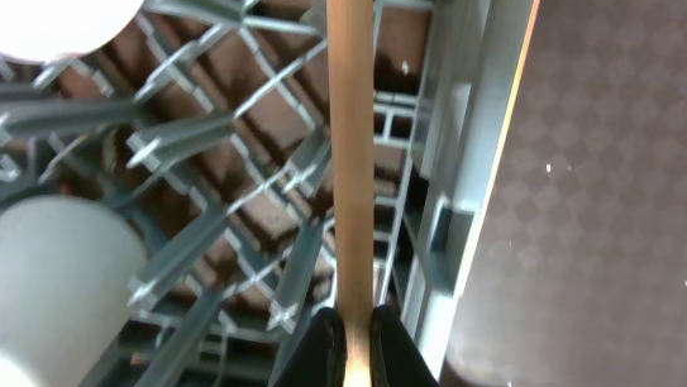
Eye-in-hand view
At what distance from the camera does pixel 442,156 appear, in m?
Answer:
About 0.155 meters from the camera.
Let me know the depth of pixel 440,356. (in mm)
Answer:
It's 143 millimeters away.
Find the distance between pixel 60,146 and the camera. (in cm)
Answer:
The depth is 20.9 centimeters.
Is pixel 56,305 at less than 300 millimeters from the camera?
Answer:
Yes
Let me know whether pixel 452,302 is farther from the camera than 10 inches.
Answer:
No
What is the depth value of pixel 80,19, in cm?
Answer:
The depth is 15.2 centimeters.
